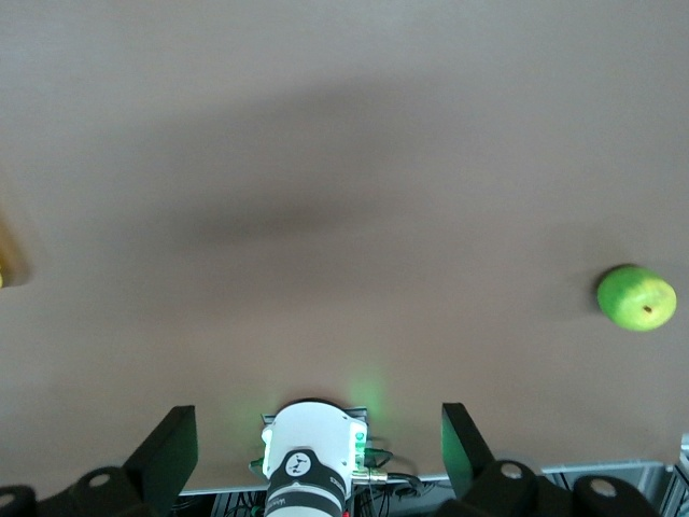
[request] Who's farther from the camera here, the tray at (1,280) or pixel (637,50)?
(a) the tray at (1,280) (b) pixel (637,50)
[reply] a
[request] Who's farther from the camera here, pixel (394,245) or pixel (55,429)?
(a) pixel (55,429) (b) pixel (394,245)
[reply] a
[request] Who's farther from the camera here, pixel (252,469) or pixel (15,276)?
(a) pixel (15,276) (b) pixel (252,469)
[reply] b
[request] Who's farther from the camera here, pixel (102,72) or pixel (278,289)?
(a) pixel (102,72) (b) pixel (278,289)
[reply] b
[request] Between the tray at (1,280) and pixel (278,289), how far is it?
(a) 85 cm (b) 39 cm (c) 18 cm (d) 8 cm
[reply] b
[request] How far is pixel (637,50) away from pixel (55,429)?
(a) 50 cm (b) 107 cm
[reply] b
